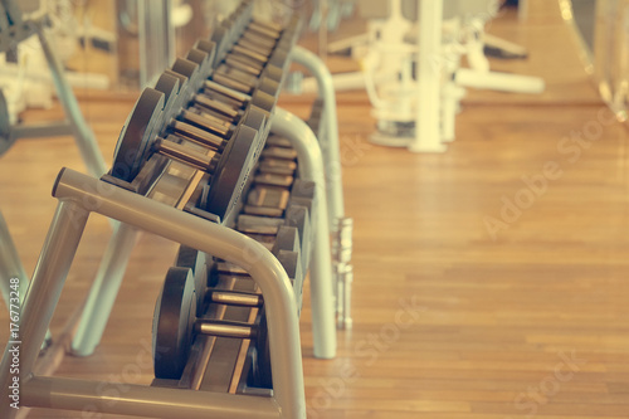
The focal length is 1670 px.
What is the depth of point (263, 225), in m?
4.205
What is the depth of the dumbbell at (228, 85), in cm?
379.7
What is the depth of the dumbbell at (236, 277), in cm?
360.5
